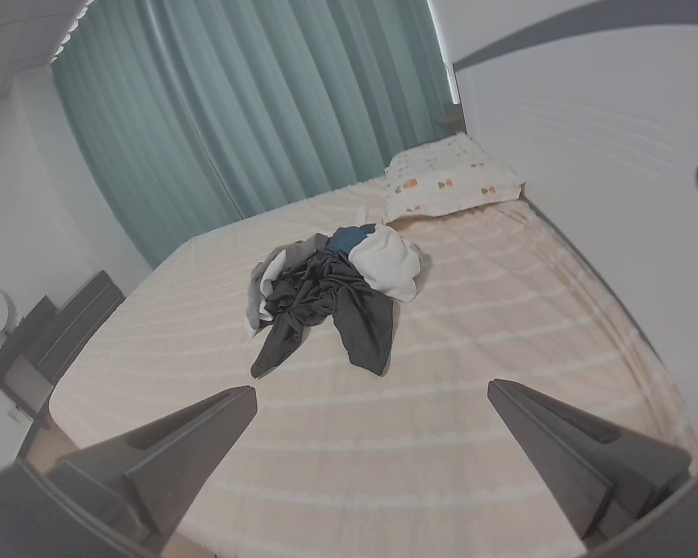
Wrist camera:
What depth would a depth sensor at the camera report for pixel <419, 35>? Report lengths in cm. 102.8 cm.
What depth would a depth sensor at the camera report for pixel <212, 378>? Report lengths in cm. 53.8 cm.
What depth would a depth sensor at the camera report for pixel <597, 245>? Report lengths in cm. 32.0 cm.
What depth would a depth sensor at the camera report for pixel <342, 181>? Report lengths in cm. 167.6 cm.
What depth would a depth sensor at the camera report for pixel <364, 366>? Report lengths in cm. 42.6 cm.
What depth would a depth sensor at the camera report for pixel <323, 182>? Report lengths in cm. 169.5 cm.
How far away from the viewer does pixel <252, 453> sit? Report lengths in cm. 36.9 cm.
